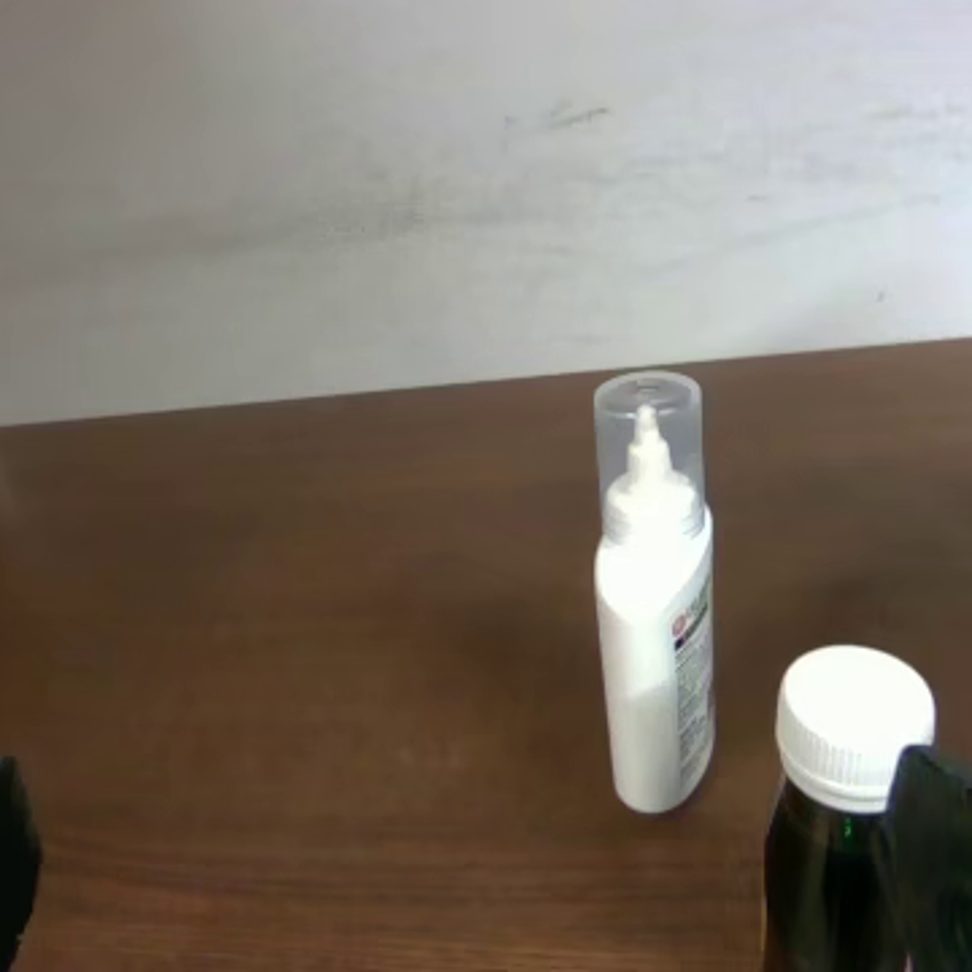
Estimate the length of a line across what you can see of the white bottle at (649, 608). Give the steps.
Actual size ≈ 3.3 cm
Endpoints: (598, 609), (709, 608)
Size in the image = sqrt((709 - 598)^2 + (609 - 608)^2) = 111 px
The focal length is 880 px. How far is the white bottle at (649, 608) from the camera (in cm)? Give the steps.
Distance from the camera = focal length * actual size / size in the image = 880 * 3.3 / 111 = 26.2 cm
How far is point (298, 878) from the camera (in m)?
0.30
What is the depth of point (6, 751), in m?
0.38
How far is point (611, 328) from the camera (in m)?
0.62
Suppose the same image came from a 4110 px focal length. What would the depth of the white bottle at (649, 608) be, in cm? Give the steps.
Distance from the camera = focal length * actual size / size in the image = 4110 * 3.3 / 111 = 122.2 cm
